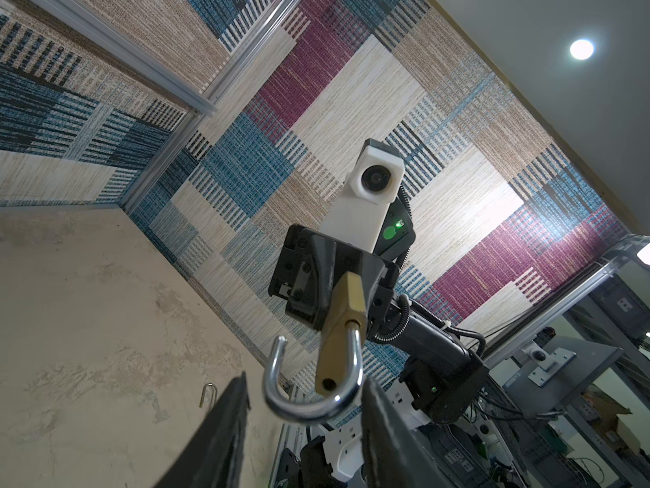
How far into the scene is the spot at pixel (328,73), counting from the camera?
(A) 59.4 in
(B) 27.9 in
B

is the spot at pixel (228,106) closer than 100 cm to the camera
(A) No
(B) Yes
B

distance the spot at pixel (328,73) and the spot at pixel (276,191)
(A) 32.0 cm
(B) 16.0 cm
A

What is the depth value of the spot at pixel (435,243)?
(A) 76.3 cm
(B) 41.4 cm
A

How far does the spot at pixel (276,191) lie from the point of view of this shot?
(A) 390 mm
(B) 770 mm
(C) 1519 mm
B

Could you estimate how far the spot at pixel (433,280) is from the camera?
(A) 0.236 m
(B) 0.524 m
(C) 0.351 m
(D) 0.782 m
D

